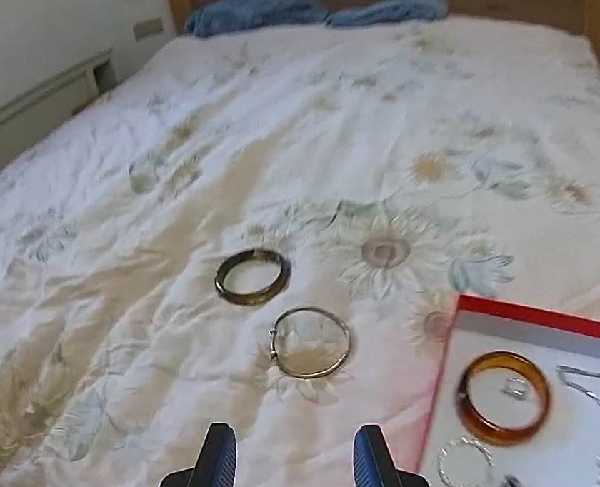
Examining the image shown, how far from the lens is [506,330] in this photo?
327mm

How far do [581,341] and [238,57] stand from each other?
1319mm

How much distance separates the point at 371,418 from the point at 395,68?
935mm

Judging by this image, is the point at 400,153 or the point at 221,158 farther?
the point at 221,158

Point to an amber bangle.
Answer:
[503,400]

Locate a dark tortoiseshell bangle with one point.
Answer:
(252, 277)

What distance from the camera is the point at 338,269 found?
1.410ft

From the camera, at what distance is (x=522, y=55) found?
3.647ft

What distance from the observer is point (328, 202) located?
0.53 m

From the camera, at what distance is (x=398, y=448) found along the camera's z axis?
27.5cm

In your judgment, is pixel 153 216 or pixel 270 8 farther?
pixel 270 8

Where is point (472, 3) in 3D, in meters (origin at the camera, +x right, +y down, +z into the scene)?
(0.659, -0.972, 1.451)

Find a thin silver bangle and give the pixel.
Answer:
(311, 341)

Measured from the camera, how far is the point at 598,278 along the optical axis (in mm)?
365

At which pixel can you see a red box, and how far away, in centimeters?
(448,366), 31.8 centimeters

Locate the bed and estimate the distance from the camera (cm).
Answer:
(213, 138), 78.5 cm

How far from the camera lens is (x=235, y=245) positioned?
49.5 cm

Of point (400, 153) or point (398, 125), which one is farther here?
point (398, 125)

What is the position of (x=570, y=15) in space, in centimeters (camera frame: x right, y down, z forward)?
(104.4, -96.0, 133.3)

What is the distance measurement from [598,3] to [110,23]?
87.94 inches

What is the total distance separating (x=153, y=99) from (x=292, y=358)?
103.0 centimetres

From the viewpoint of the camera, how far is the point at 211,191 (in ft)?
1.86
